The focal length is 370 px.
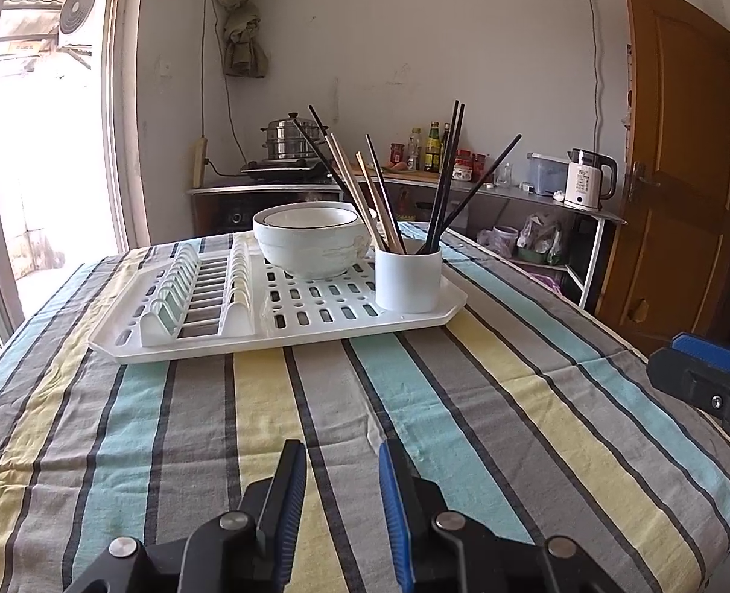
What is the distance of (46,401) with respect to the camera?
0.743ft

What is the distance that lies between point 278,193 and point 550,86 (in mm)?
1417

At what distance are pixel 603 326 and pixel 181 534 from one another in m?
0.48

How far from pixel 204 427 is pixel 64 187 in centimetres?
211.6

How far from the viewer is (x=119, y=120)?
1.10 metres

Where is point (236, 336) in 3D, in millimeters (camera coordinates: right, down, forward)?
(-115, 34, 318)

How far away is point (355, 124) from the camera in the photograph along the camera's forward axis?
5.672ft

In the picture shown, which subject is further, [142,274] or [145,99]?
[145,99]

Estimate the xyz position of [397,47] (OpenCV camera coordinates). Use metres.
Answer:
(0.177, -1.252, 1.538)

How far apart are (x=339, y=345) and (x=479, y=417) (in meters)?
0.14

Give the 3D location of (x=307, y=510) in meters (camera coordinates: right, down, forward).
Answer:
(-0.030, 0.113, 0.173)

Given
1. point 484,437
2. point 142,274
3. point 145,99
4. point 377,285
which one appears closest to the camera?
point 484,437

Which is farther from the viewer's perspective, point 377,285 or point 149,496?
point 377,285

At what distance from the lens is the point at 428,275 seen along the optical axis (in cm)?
35.5

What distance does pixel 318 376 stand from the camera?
0.935 feet

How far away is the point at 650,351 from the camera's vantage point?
1.46 metres

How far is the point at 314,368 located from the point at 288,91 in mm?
1849

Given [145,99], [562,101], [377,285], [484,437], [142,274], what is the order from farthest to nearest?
1. [562,101]
2. [145,99]
3. [142,274]
4. [377,285]
5. [484,437]

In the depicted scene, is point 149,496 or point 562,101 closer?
point 149,496

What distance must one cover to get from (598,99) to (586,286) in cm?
99.5

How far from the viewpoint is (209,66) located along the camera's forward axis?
1406 mm

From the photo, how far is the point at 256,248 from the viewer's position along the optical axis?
55.7cm

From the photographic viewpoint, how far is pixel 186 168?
4.741ft
